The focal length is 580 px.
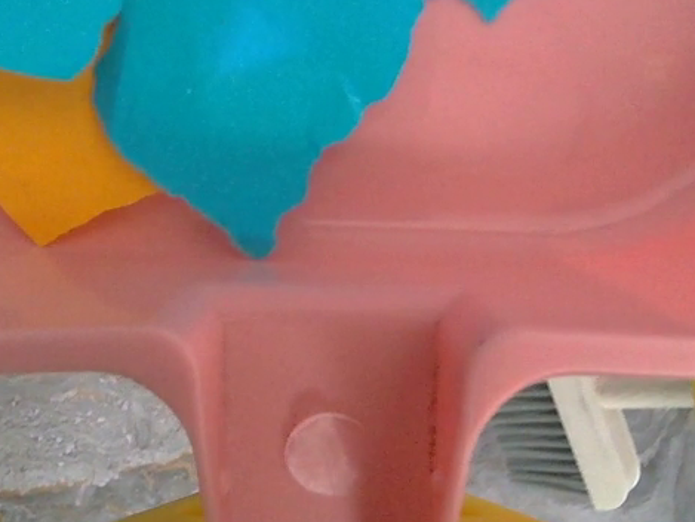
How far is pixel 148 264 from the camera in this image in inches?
2.61

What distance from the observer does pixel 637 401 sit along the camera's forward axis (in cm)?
34.6

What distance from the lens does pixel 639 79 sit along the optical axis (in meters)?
0.079

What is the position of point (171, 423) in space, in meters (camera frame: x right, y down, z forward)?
(-0.109, 0.100, 0.348)

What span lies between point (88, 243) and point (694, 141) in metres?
0.079

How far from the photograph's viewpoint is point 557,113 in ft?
0.261

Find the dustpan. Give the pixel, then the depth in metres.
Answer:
(326, 429), 0.057 metres

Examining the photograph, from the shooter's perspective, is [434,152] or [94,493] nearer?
[434,152]

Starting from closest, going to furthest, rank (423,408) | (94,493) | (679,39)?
1. (423,408)
2. (679,39)
3. (94,493)

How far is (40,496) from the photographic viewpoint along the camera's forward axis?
11.77 inches

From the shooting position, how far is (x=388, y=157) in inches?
3.14

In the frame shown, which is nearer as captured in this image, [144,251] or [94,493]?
[144,251]

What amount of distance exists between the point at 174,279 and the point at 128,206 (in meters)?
0.020

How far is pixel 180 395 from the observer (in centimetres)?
5.1

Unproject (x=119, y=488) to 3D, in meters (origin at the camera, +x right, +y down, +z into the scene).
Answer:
(-0.132, 0.131, 0.321)

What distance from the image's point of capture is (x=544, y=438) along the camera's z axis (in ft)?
1.343

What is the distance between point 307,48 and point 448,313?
0.039 m
